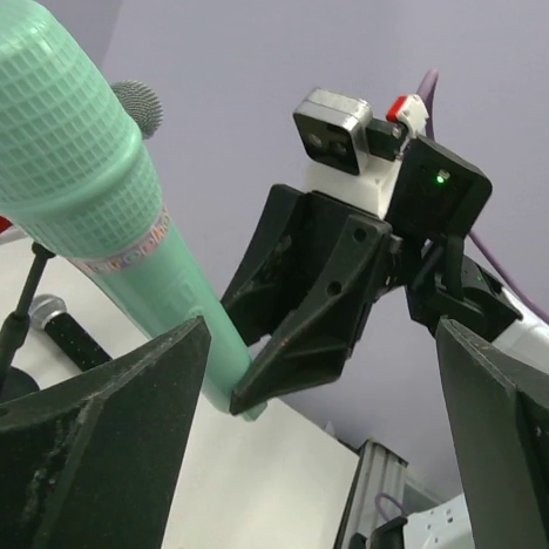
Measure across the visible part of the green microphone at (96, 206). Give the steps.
Actual span ≈ 3.9 cm
Edges: (44, 245), (154, 166)
Apparent span = √((154 - 44)² + (245 - 166)²) = 135 px
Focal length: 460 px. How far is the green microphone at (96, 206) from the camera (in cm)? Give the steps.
Distance from the camera = focal length · actual span / apparent span = 460 · 3.9 / 135 = 13.3 cm
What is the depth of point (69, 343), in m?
0.64
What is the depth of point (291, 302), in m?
0.30
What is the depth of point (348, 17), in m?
0.64
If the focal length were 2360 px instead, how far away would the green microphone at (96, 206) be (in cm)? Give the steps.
Distance from the camera = focal length · actual span / apparent span = 2360 · 3.9 / 135 = 68.2 cm
